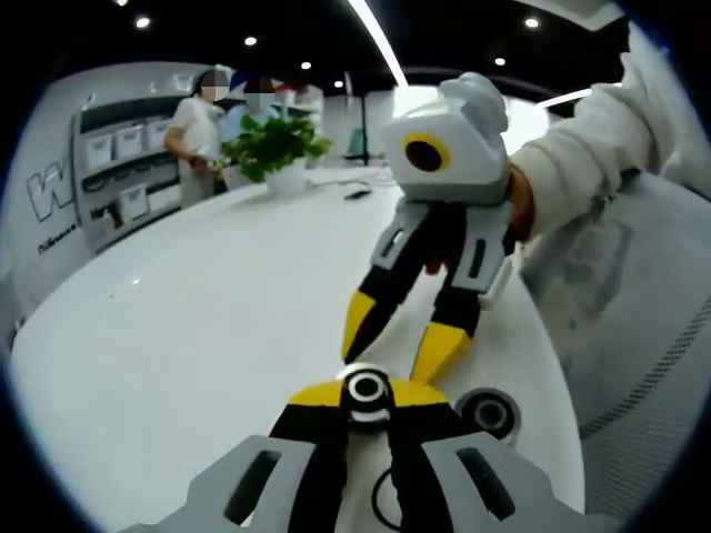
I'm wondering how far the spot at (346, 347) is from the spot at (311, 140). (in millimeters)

727 millimetres

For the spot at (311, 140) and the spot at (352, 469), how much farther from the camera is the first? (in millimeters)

579 millimetres

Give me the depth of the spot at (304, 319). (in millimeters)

203 millimetres

